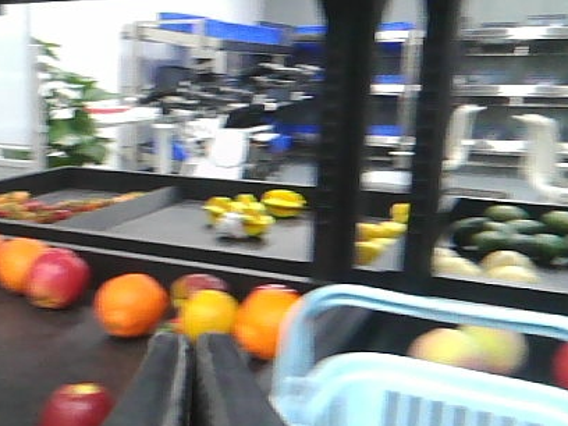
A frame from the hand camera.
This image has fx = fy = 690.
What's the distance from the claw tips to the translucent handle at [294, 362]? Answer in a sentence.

The translucent handle at [294, 362] is located 33.5 cm from the end effector's fingertips.

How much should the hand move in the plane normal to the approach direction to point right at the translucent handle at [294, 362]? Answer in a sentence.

The alignment correction needed for the translucent handle at [294, 362] in the tool frame is 7.0 cm to the right and 17.7 cm down.

